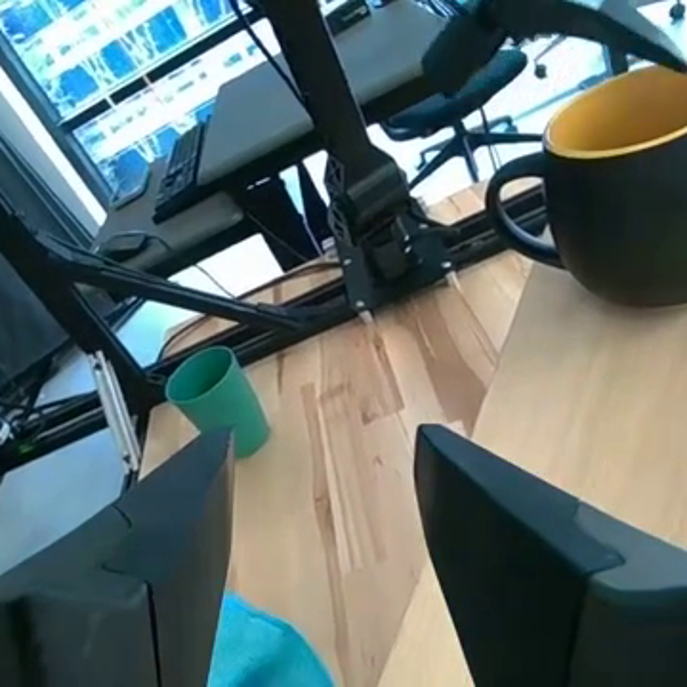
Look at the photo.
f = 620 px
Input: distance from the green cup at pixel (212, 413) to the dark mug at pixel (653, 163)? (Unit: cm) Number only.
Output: 42.8
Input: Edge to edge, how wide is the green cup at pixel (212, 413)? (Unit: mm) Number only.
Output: 70
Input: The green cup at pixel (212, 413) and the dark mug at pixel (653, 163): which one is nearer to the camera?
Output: dark mug
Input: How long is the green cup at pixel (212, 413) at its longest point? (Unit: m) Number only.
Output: 0.118
